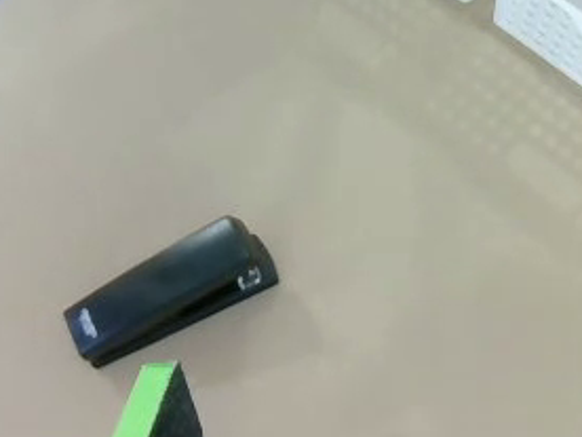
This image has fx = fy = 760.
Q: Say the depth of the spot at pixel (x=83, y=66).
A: 50.4 cm
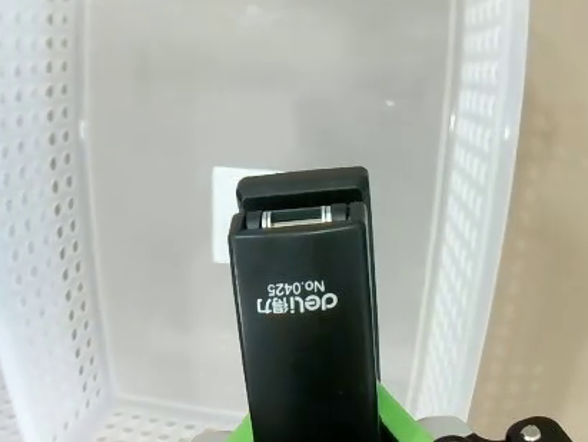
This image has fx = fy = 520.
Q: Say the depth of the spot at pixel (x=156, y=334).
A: 28.8 cm
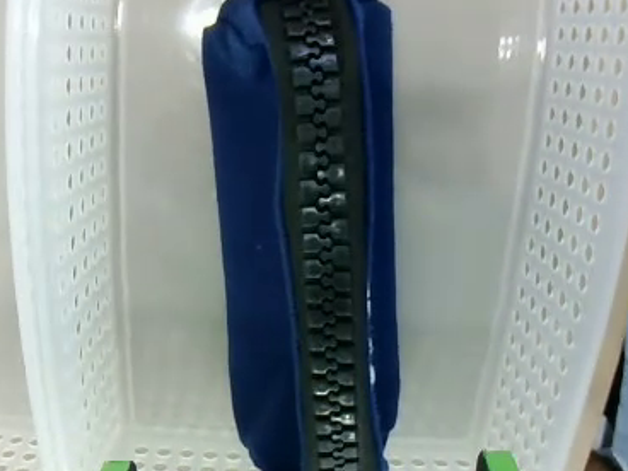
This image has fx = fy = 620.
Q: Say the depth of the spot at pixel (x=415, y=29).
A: 25.6 cm
